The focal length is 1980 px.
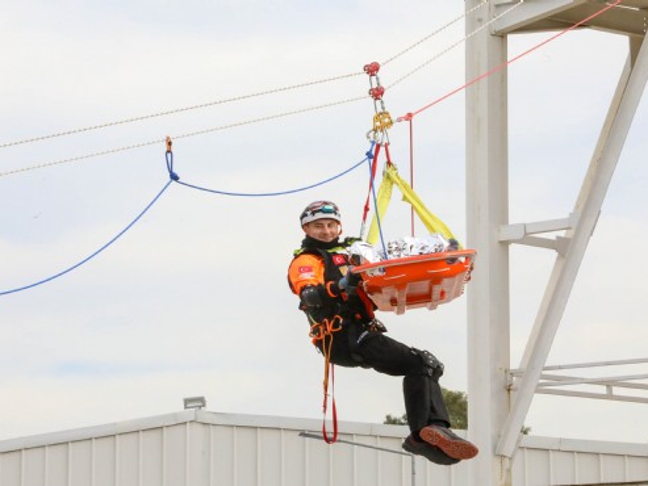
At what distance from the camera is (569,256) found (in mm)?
17529

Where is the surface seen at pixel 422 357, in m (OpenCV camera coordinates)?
(0.67, 0.78, 13.46)

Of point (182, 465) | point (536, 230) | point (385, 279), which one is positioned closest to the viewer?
point (385, 279)

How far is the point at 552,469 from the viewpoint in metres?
30.5

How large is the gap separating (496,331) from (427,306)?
5576 mm

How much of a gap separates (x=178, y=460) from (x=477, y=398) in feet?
41.2

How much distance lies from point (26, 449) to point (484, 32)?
1432cm

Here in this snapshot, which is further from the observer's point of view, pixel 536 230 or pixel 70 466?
pixel 70 466

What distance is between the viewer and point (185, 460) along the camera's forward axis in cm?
2999

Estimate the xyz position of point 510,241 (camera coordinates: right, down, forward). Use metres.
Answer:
(1.71, -0.02, 18.13)

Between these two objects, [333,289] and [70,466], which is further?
[70,466]

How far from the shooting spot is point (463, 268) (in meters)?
12.5

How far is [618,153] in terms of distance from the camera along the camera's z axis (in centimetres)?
1718

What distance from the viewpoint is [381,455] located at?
3065 cm

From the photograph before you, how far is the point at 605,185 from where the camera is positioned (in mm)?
17308

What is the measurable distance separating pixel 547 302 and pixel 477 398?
1.11m

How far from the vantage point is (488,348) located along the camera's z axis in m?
18.1

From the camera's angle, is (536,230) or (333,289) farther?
(536,230)

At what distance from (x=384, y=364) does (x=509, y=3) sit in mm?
5816

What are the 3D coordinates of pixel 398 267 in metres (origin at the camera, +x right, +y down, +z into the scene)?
(0.47, 0.15, 12.36)

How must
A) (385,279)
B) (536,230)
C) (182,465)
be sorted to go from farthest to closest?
(182,465) → (536,230) → (385,279)

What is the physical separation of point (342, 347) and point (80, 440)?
17.5 m

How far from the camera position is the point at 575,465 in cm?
3055
